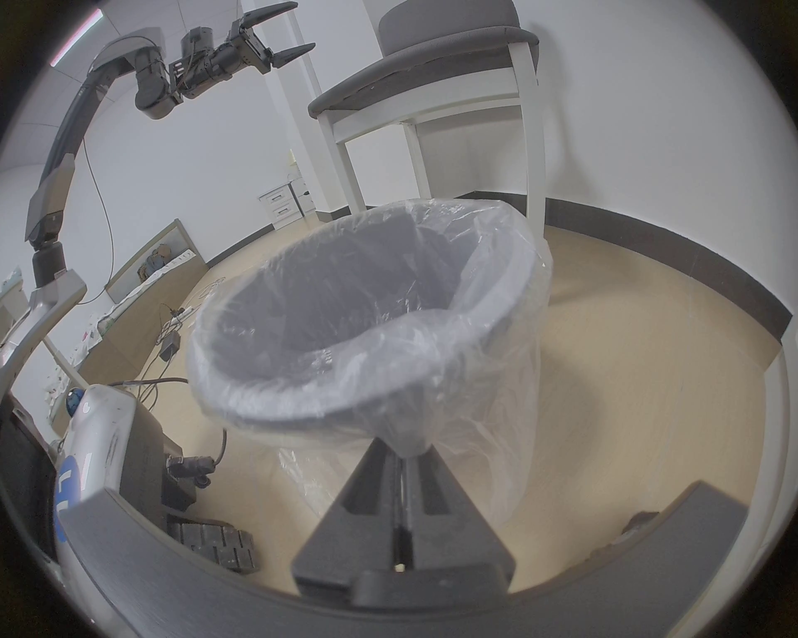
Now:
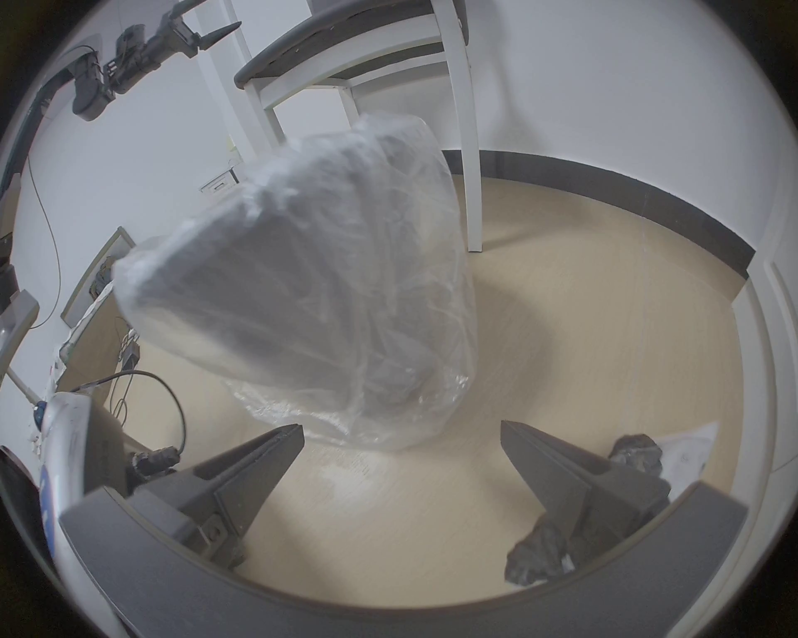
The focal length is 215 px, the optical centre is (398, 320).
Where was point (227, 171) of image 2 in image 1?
[285, 184]
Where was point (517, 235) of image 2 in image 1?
[569, 293]
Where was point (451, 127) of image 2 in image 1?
[513, 172]
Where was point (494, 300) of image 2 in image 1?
[542, 362]
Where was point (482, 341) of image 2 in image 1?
[527, 404]
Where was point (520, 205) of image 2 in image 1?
[573, 259]
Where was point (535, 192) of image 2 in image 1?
[588, 245]
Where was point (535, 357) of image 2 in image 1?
[575, 426]
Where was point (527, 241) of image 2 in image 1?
[579, 300]
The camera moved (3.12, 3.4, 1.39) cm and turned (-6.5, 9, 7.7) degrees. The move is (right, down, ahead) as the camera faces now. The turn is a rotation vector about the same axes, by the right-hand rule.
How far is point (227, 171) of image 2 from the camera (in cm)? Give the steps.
Match in image 1: (285, 184)
Lens distortion: too large to triangulate
Estimated depth ≈ 162.1 cm
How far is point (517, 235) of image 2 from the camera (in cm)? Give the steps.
Match in image 1: (569, 293)
Lens distortion: too large to triangulate
Estimated depth ≈ 39.3 cm
